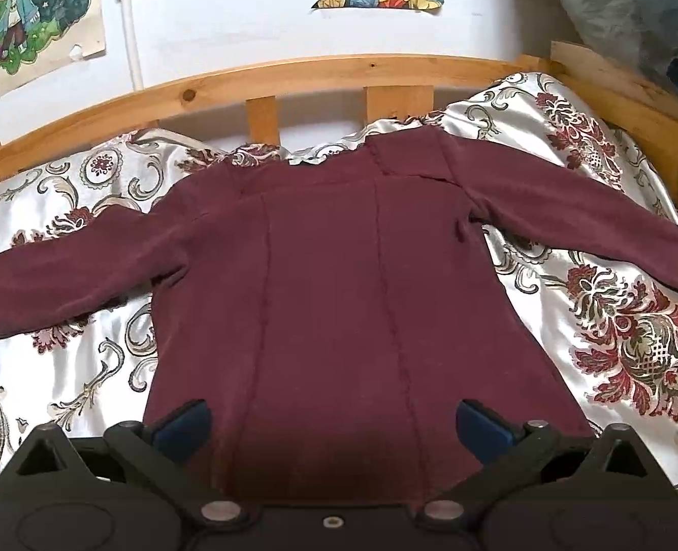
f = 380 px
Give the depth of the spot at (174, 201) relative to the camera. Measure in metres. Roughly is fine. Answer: 0.45
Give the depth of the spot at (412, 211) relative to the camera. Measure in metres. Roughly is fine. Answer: 0.42
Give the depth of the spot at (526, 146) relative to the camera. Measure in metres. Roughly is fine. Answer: 0.45
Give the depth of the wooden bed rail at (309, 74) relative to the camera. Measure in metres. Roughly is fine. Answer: 0.53
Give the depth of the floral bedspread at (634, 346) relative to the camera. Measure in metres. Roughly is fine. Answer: 0.27
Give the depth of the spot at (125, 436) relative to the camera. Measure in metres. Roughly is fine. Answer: 0.08
